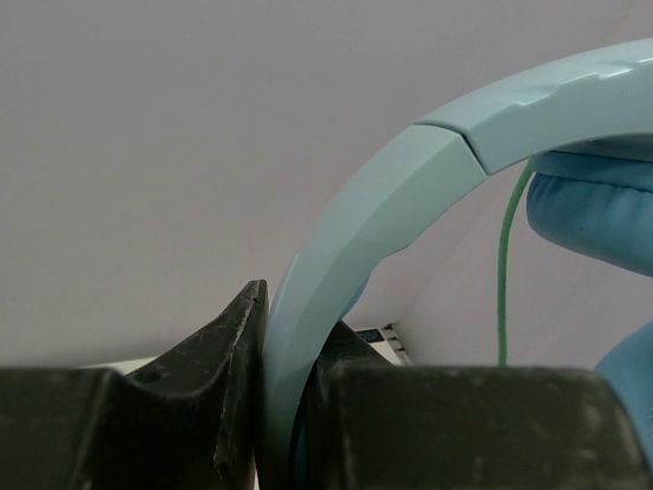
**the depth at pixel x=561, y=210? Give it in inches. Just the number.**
4

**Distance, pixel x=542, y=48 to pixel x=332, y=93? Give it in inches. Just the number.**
13

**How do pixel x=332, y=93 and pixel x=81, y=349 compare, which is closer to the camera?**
pixel x=332, y=93

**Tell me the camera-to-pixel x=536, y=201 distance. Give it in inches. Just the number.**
4

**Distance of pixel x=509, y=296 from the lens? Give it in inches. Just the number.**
33

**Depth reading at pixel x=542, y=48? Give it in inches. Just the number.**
25

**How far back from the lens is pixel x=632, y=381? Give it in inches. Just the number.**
6

